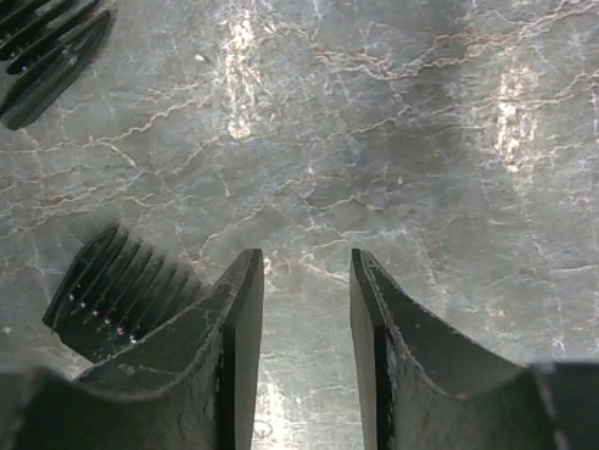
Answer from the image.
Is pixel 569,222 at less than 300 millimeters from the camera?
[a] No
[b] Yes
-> b
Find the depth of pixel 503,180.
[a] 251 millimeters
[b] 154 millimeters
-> b
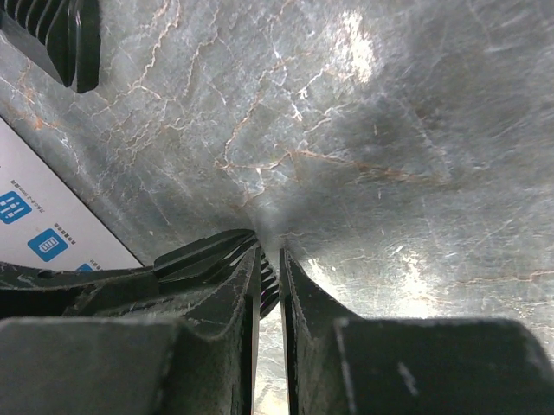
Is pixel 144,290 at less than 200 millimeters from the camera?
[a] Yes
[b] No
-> a
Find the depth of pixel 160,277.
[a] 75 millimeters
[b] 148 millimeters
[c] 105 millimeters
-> b
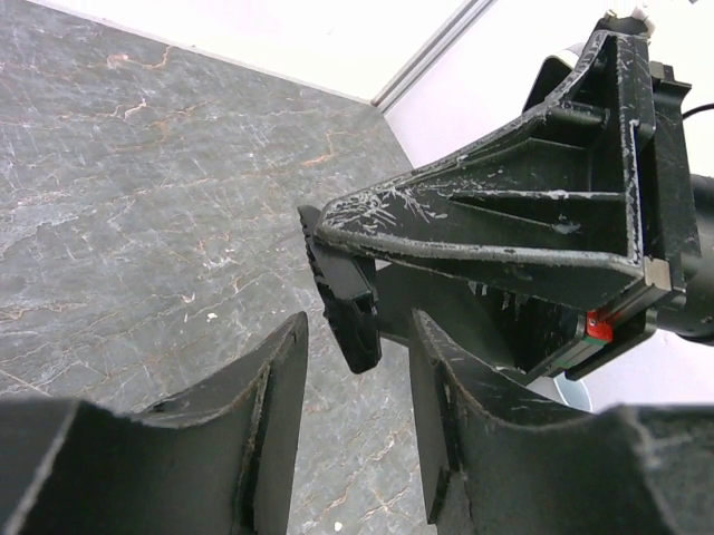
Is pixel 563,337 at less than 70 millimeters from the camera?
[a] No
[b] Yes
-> a
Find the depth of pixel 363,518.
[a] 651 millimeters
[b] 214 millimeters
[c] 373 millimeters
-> c
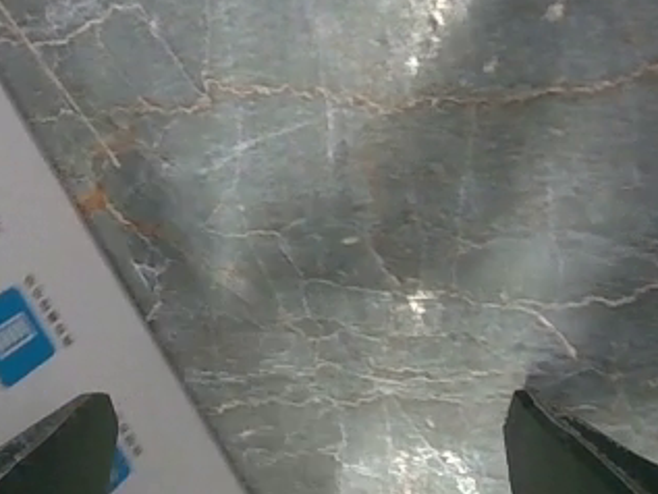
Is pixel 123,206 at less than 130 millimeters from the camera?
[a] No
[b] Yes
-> a
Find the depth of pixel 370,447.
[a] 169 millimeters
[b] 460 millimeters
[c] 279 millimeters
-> a
